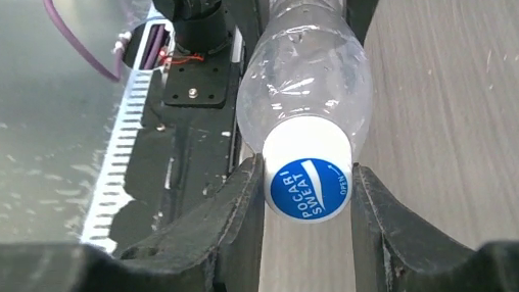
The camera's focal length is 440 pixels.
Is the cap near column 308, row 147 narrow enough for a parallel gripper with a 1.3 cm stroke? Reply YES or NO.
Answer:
NO.
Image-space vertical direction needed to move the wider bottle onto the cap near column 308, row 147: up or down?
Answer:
down
